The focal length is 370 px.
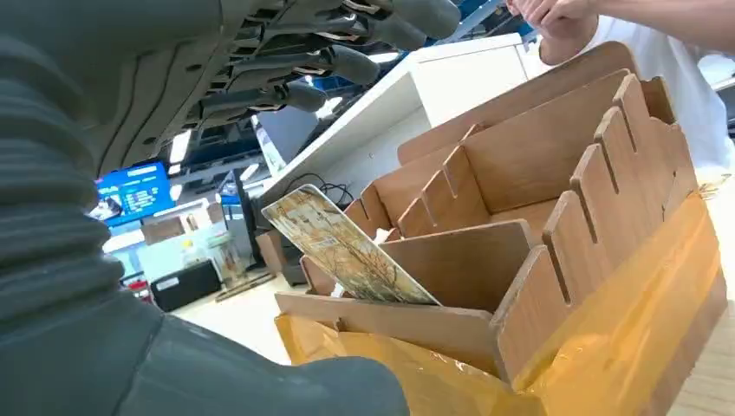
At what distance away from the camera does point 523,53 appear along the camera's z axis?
0.51 m

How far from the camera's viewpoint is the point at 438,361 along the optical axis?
0.12 metres

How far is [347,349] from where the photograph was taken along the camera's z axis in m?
0.18

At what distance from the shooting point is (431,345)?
125 millimetres

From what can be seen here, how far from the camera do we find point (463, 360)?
0.11m

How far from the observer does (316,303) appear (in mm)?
199

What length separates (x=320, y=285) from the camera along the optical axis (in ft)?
0.88

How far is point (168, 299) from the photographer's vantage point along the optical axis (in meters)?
1.18
